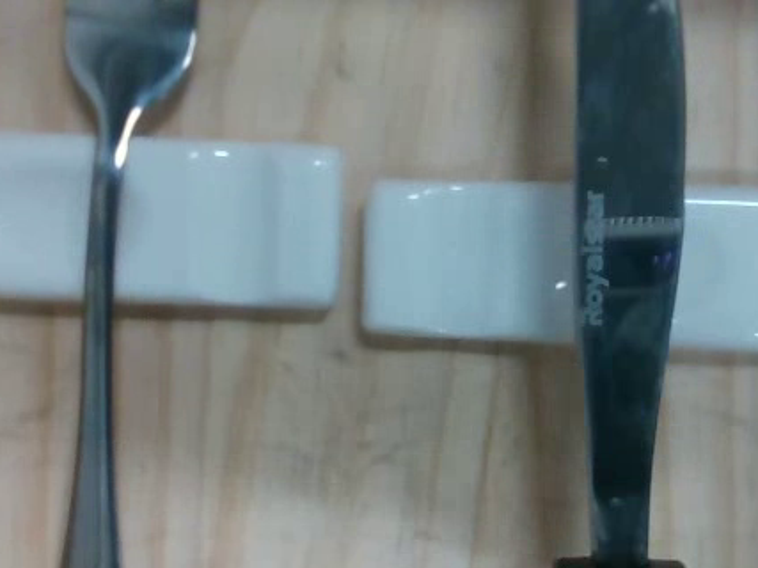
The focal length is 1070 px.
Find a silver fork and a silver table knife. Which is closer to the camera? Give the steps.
Silver fork: at (94, 355), depth ≈ 23.7 cm
Silver table knife: at (627, 284), depth ≈ 17.5 cm
Depths: 17.5 < 23.7
Closer: silver table knife
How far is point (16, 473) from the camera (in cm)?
24.3
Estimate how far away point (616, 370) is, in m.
0.18
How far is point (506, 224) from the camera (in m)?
0.23
